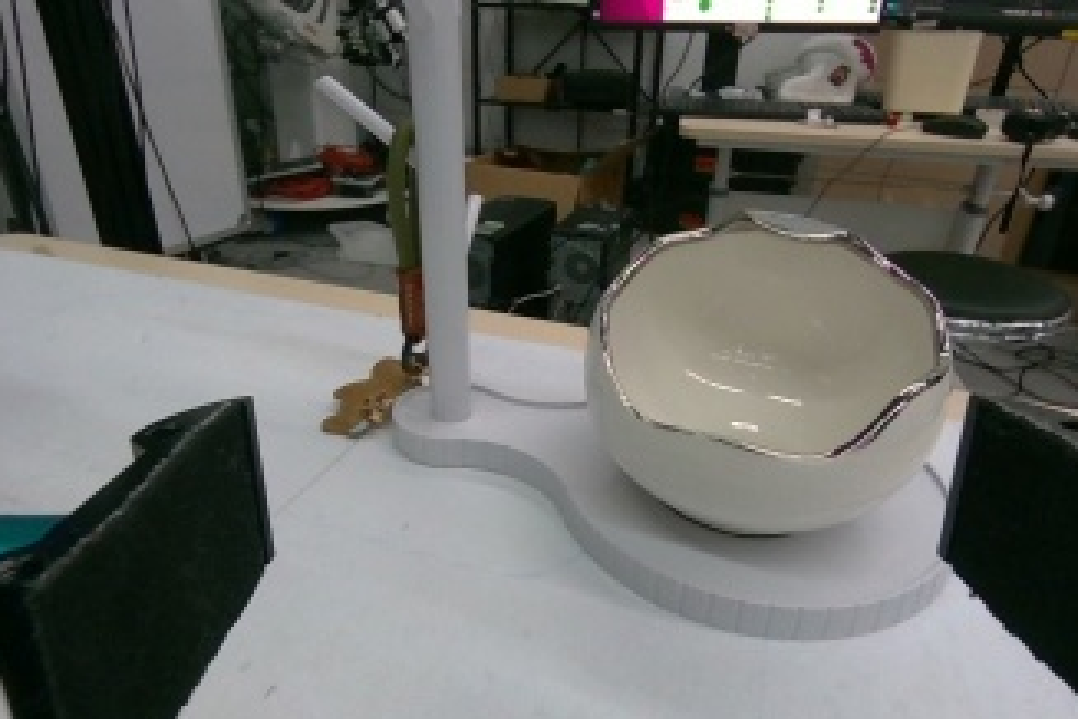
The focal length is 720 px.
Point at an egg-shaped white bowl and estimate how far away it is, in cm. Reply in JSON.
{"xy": [766, 354], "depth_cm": 31.9}
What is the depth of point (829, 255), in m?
0.293
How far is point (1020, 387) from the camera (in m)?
1.754
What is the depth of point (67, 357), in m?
0.432
